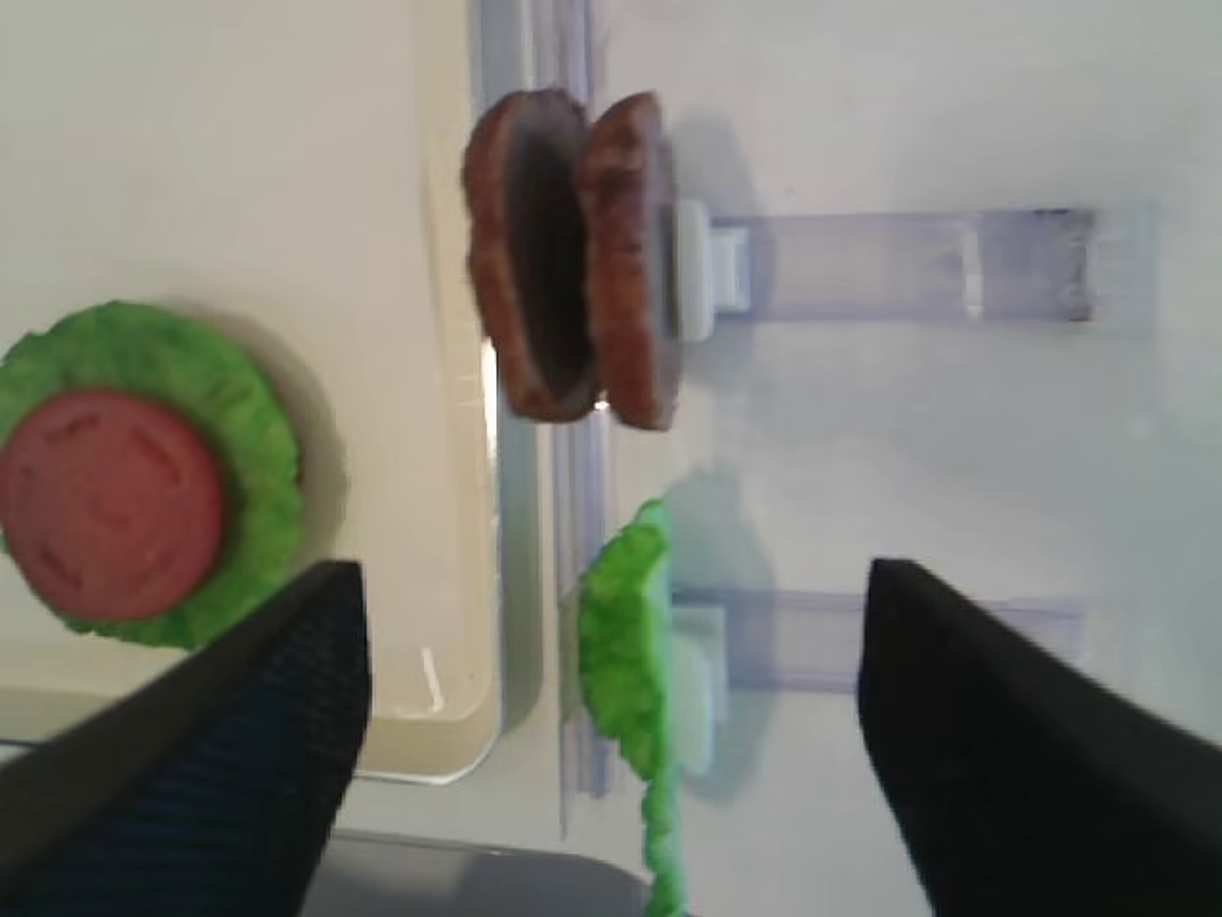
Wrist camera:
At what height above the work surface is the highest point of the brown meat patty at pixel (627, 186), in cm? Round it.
10 cm.
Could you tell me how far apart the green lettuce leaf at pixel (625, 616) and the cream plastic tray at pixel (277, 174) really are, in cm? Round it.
19 cm.
